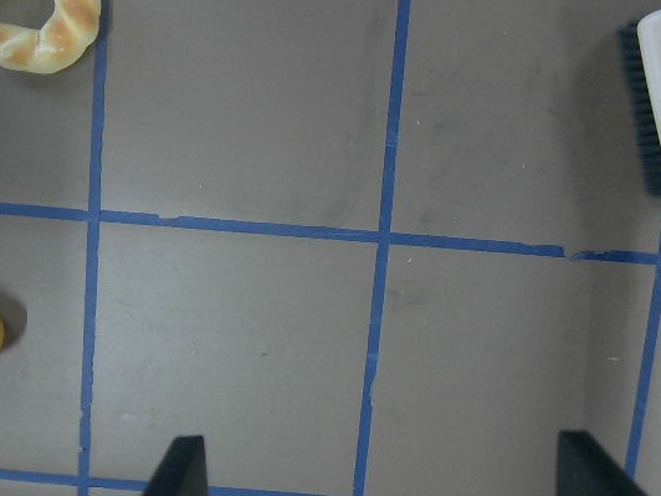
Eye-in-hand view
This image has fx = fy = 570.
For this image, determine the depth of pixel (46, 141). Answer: ~48.1 cm
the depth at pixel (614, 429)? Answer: ~50.8 cm
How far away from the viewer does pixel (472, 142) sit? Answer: ~47.5 cm
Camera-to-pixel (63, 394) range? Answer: ~51.1 cm
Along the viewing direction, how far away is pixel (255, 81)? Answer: ~47.1 cm
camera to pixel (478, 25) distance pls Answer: ~46.1 cm
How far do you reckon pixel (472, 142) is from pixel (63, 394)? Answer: ~41.5 cm
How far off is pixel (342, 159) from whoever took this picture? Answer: ~47.9 cm
